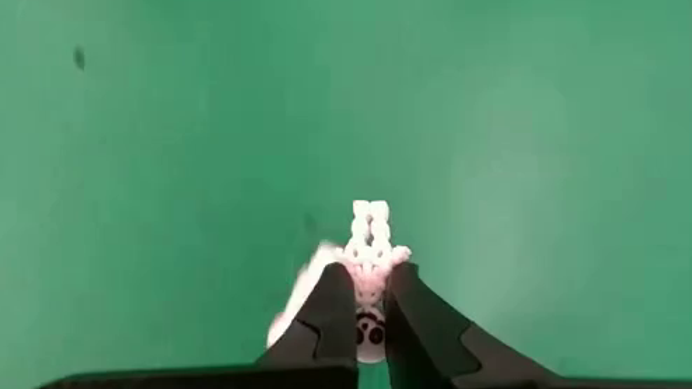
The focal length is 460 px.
1. Q: distance between point [187, 91] and point [171, 333] in metres?
0.084 m
2. Checking: how far is point [244, 298] from my camera right now in metres?
0.147 m
3. How far away from the viewer does point [422, 21] sit in metres?
0.165 m
4. What's the z-distance of point [549, 297] from the camera in metres?
0.144 m
5. In this picture, how far from the camera is point [187, 91] in metres?
0.163 m
6. Point [549, 297] is how far from point [156, 192] in metres?
0.135 m
